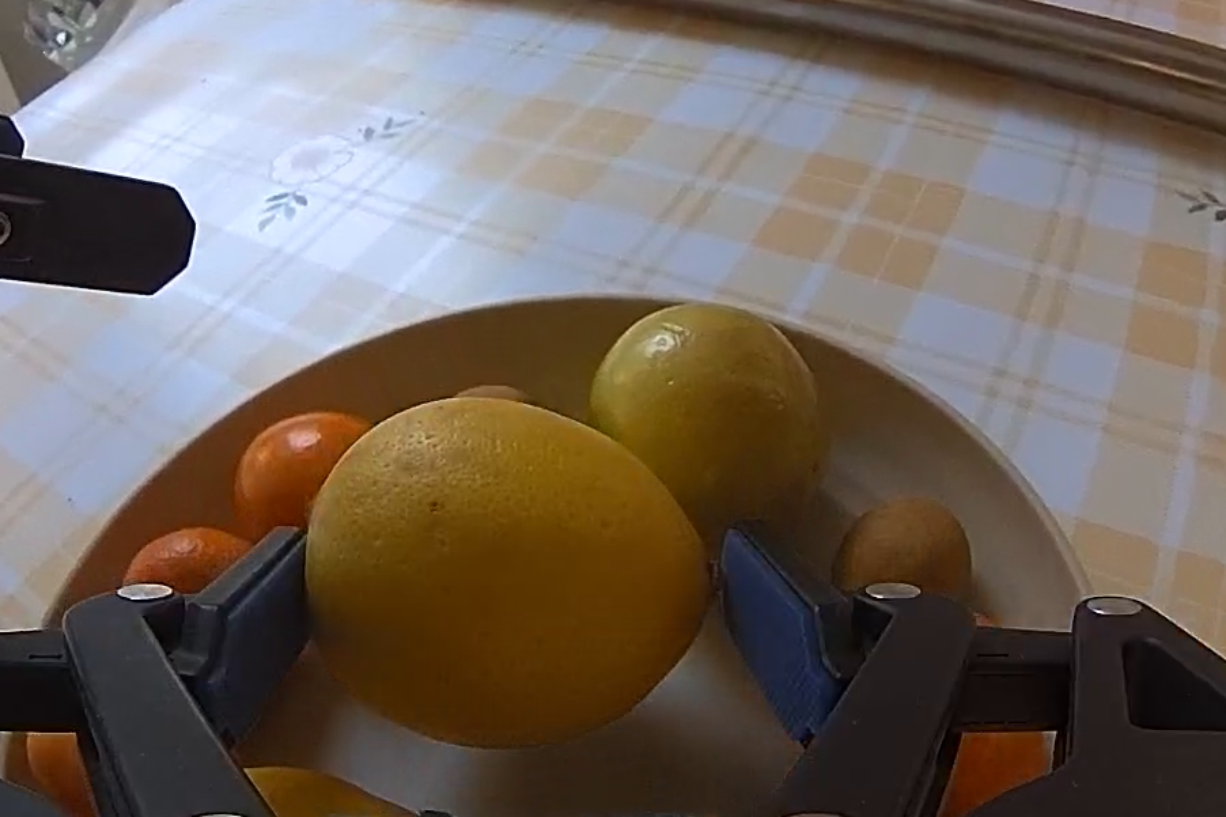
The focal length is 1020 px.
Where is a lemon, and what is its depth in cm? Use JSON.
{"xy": [502, 572], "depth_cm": 11.7}
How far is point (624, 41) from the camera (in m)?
0.382
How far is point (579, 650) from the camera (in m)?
0.117
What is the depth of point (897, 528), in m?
0.169
